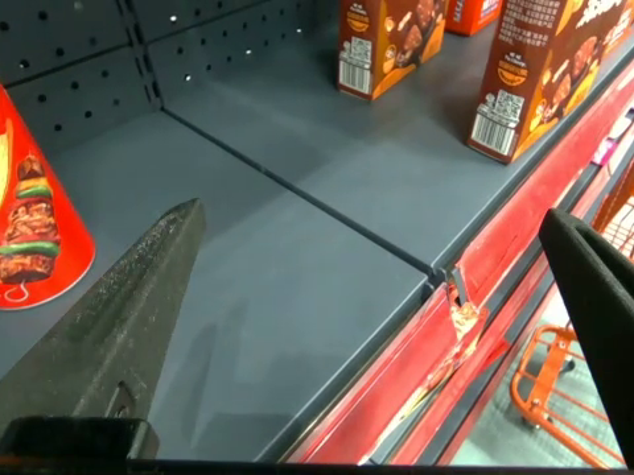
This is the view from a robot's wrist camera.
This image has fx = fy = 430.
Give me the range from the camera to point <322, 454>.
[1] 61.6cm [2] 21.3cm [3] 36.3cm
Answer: 2
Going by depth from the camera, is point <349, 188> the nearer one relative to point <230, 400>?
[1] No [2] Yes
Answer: 1
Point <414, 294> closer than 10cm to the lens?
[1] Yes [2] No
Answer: 2
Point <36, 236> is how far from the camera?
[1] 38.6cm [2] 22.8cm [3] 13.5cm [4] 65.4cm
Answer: 2
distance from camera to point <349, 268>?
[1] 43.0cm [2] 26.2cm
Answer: 2
